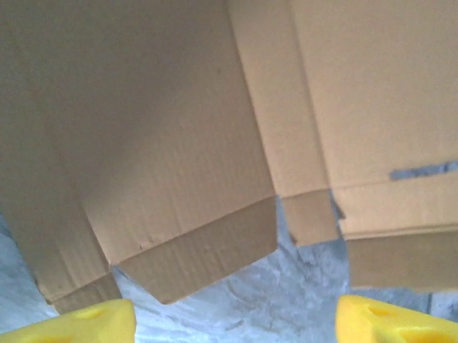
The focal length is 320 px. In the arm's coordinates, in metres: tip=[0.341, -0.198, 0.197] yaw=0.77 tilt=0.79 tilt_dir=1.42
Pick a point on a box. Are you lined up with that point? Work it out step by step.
Box: pixel (168, 121)
Spot straight below the gripper: (83, 242)
Gap right in the picture: about 0.069 m
Gap up in the picture: about 0.099 m
Picture right, in the arm's axes = (cos(yaw), sin(yaw)) = (cos(0.77), sin(0.77)) = (0.718, 0.696)
Picture up, in the arm's axes = (-sin(yaw), cos(yaw)) = (-0.696, 0.718)
Move = gap right * picture right + gap up * picture up = 0.069 * (0.718, 0.696) + 0.099 * (-0.696, 0.718) = (-0.019, 0.119) m
Goal = tip + move = (0.341, -0.198) + (-0.019, 0.119) = (0.322, -0.079) m
Distance to move = sqrt((-0.019)^2 + 0.119^2) = 0.121 m
Lined up (within 0.02 m)? 0.121 >= 0.02, so no
